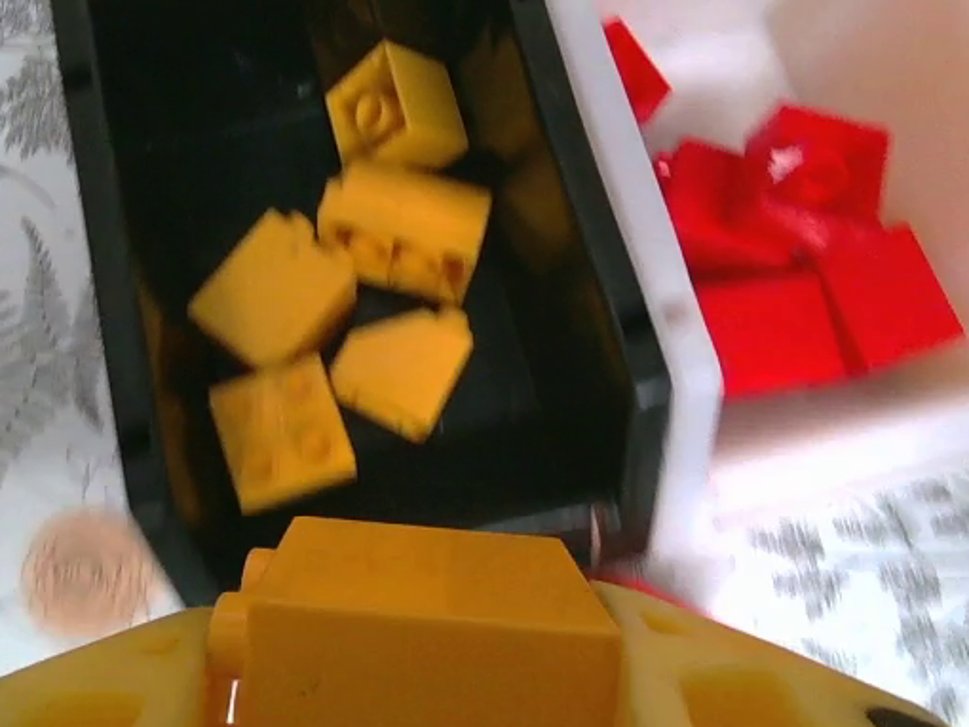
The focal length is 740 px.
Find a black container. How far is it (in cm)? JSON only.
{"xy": [202, 46], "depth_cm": 22.0}
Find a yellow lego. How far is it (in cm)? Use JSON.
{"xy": [398, 369], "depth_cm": 20.6}
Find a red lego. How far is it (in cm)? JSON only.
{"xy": [895, 316], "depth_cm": 21.1}
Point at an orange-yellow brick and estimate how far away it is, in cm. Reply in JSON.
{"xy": [426, 672], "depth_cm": 6.9}
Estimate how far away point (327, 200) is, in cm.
21.7
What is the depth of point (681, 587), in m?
0.228
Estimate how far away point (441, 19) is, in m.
0.221
